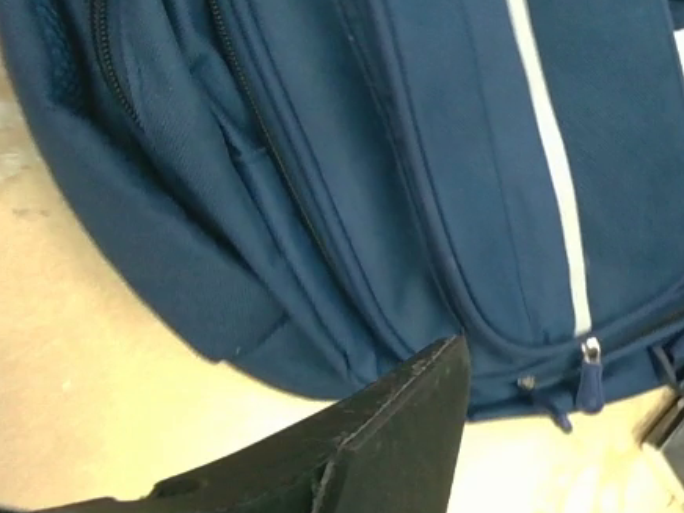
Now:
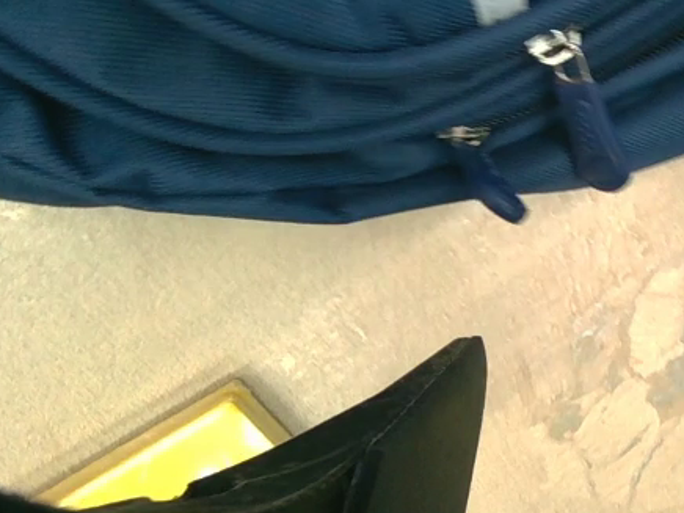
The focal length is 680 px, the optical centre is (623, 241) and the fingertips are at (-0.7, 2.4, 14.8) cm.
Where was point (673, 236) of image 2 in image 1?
[596, 447]
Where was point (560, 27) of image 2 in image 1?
[596, 337]
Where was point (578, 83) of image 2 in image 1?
[593, 364]
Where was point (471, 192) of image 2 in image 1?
[536, 411]
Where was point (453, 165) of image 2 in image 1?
[525, 396]
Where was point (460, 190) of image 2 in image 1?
[529, 410]
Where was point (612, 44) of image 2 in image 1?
[603, 342]
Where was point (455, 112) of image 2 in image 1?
[531, 371]
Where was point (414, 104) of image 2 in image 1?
[516, 365]
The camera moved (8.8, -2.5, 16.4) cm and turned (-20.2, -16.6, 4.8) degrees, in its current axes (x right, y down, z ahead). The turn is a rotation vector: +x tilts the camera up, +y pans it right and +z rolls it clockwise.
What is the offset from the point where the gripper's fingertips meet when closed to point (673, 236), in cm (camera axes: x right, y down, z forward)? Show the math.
In image 1: (596, 447)
Lens distortion: small
Corrected for the turn = (596, 447) rotated by (20.2, 16.6, -4.8) degrees = (803, 196)
Disparity in x = 803 - 673 = 130 px
Pixels from centre = 803 - 623 = 180 px
Depth = (focal length * move right - pixels from centre * move ahead) / disparity = (680 * 8.8 - 180 * 16.4) / 130 = (5984 - 2952) / 130 = 3032 / 130 = 23.3 cm
Right of the camera = (x - centre x) * depth / focal length = (673 - 623) * 23.3 / 680 = 1.7 cm
Down from the camera = (y - centre y) * depth / focal length = (236 - 241) * 23.3 / 680 = -0.2 cm
Offset = (right, down, depth) - fingertips = (1.7, -0.2, 23.3) - (-0.7, 2.4, 14.8) = (2.4, -2.6, 8.5) cm
Between the fingers? no
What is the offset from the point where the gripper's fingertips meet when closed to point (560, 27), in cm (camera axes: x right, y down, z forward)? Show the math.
In image 1: (596, 337)
Lens distortion: small
Corrected for the turn = (596, 337) rotated by (20.2, 16.6, -4.8) degrees = (798, 85)
Disparity in x = 798 - 560 = 238 px
Pixels from centre = 798 - 623 = 175 px
Depth = (focal length * move right - pixels from centre * move ahead) / disparity = (680 * 8.8 - 175 * 16.4) / 238 = (5984 - 2870) / 238 = 3114 / 238 = 13.1 cm
Right of the camera = (x - centre x) * depth / focal length = (560 - 623) * 13.1 / 680 = -1.2 cm
Down from the camera = (y - centre y) * depth / focal length = (27 - 241) * 13.1 / 680 = -4.1 cm
Offset = (right, down, depth) - fingertips = (-1.2, -4.1, 13.1) - (-0.7, 2.4, 14.8) = (-0.5, -6.5, -1.7) cm
Between the fingers? no
